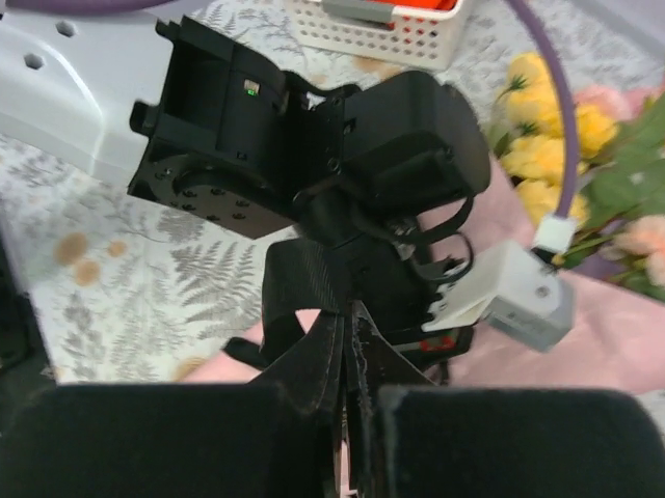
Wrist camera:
Q: distance between the surface at (46, 77) and the surface at (27, 375)? Reply in plain English.
Around 384 mm, point to point.
For the log: distance between the surface at (47, 182) and the surface at (149, 267)? Reply in plain English.
Looks like 195 mm.
What's the camera depth reading for the surface at (47, 182)? Reply in plain English.
Around 543 mm.
